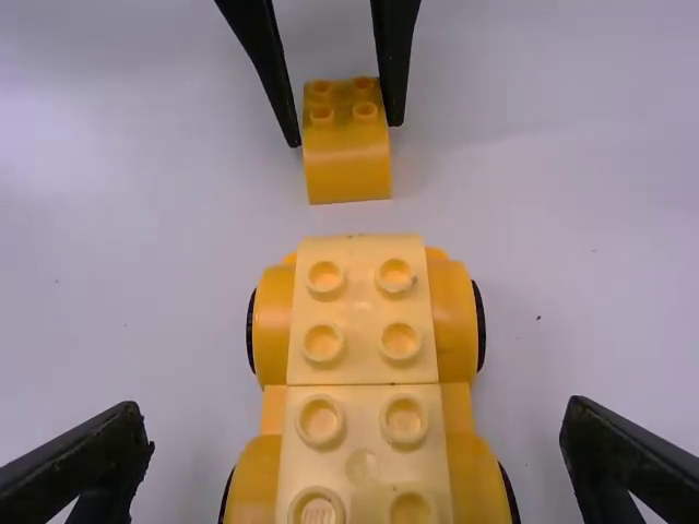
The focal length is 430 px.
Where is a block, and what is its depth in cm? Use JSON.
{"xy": [345, 128], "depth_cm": 15.6}
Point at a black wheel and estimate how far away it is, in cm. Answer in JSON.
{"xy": [476, 292], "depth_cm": 11.3}
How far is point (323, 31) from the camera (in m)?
0.235
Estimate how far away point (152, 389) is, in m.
0.129
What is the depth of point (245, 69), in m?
0.220
